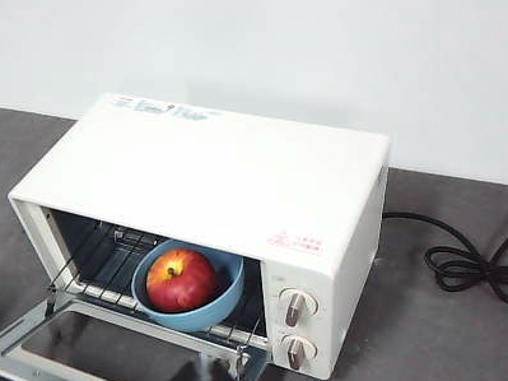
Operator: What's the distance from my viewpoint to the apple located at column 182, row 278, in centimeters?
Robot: Its depth is about 58.0 centimeters.
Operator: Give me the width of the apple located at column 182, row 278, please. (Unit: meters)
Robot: Somewhere near 0.074 meters.
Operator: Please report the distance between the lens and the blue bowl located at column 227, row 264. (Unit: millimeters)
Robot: It's roughly 609 millimeters from the lens.
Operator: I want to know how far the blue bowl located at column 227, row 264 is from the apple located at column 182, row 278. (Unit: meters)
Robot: Around 0.056 meters.
